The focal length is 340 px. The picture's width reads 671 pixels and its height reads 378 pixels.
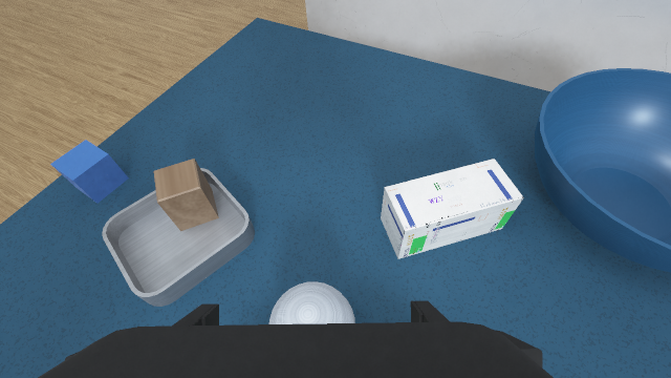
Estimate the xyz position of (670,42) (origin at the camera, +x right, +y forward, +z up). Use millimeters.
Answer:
(423, 434, 185)

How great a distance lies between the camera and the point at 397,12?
573 millimetres

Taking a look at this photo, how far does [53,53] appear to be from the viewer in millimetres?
1913

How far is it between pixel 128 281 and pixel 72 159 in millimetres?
141

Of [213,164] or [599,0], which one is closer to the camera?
[213,164]

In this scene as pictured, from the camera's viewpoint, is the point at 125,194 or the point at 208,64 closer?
the point at 125,194

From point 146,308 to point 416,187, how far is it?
229 millimetres

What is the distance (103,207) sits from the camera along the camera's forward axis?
1.067ft

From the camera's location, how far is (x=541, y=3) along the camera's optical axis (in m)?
0.469

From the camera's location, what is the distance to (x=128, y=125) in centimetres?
39.2

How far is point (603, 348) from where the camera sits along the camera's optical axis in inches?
9.33

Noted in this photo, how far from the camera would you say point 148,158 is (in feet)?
1.183

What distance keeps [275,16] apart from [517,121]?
6.614 feet

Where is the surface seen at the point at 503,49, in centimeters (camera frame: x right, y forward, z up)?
(26.3, 53.6, 21.7)

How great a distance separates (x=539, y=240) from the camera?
0.287 metres

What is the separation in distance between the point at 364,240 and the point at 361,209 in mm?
32

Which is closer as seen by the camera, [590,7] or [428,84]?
[428,84]
